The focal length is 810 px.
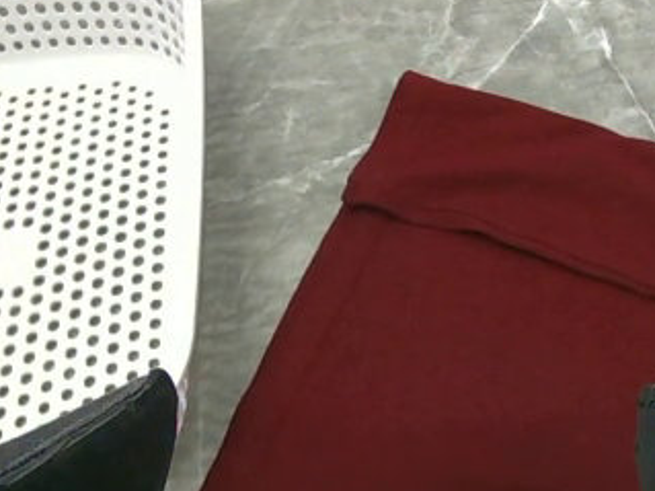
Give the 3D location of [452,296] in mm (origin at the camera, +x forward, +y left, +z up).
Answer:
(432, -68, -28)

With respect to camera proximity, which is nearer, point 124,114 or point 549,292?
point 549,292

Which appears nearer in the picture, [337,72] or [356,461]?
[356,461]

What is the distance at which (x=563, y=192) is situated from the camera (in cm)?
46.2

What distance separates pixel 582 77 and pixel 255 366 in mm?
289

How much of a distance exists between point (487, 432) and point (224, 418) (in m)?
0.13

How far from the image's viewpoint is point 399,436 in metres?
0.39

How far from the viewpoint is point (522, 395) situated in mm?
394

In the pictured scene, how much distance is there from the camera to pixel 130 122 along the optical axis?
0.52m

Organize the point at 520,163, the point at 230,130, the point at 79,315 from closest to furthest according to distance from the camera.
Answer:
the point at 79,315
the point at 520,163
the point at 230,130

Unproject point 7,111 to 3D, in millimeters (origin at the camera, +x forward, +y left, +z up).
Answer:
(540, 199, 82)

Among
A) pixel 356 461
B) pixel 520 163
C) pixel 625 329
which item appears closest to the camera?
pixel 356 461

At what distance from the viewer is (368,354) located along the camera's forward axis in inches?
16.42

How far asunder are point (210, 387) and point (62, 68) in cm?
25.5

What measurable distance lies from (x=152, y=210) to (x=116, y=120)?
3.19 inches

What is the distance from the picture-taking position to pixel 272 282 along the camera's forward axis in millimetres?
452

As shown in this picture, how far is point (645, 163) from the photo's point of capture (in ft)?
1.53

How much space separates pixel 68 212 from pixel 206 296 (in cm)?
10.0

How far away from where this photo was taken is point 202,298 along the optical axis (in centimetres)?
44.9

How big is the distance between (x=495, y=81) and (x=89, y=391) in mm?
314

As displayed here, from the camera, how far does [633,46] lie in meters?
0.54

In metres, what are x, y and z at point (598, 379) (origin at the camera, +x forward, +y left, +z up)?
(0.395, -0.139, -0.068)
